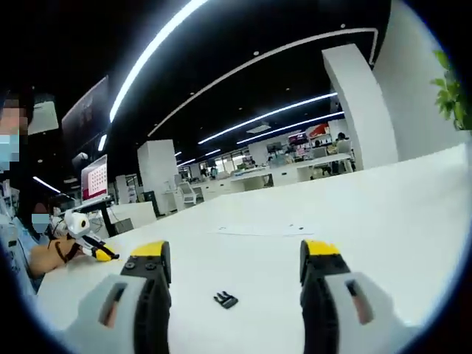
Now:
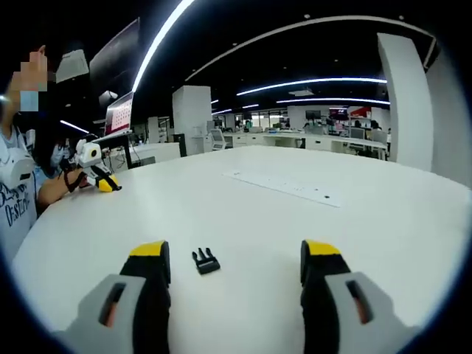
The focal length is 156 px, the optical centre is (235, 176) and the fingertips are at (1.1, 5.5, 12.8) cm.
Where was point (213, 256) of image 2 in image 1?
[230, 295]
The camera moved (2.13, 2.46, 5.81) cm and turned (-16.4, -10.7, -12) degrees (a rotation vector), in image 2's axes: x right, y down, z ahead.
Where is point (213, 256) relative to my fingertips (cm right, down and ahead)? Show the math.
In image 1: (230, 295)
Lens distortion: too large to triangulate
Estimated depth ~ 12.8 cm
Right of the camera ~ -2.0 cm
Down from the camera ~ 7.4 cm
Offset = (right, down, depth) - fingertips = (-2.0, 7.4, 12.8) - (1.1, 5.5, 12.8) = (-3.1, 1.9, 0.0) cm
Would closing now pinch that exact spot? no
